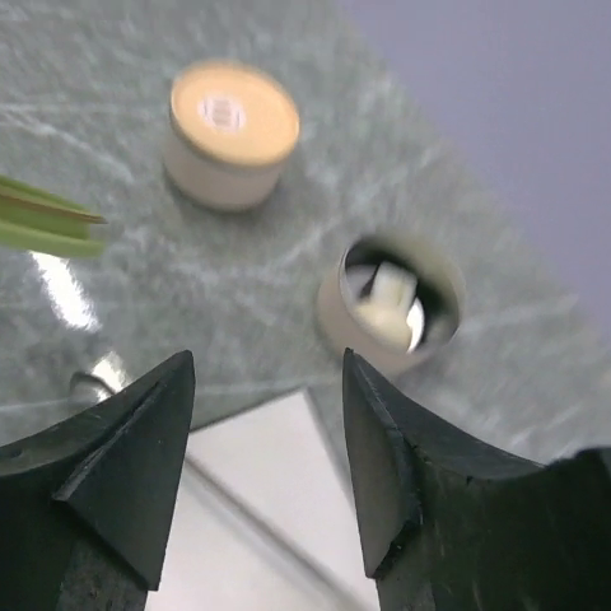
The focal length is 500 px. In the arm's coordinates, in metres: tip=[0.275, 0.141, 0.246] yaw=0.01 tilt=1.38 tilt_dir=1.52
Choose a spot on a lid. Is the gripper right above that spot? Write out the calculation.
Lid: pixel (232, 111)
Going straight down, the gripper lands at: (180, 483)
Error right in the image ~ 0.007 m
Error up in the image ~ 0.304 m
Image right, in the arm's axes = (cos(yaw), sin(yaw)) = (cos(0.01), sin(0.01)) = (1.000, 0.010)
Image up, in the arm's axes = (-sin(yaw), cos(yaw)) = (-0.010, 1.000)
Move = error right * image right + error up * image up = 0.007 * (1.000, 0.010) + 0.304 * (-0.010, 1.000) = (0.004, 0.304) m
Goal = tip + move = (0.275, 0.141) + (0.004, 0.304) = (0.279, 0.445) m
Length of the move = sqrt(0.004**2 + 0.304**2) = 0.304 m
Lined up (within 0.02 m)? 0.304 >= 0.02, so no
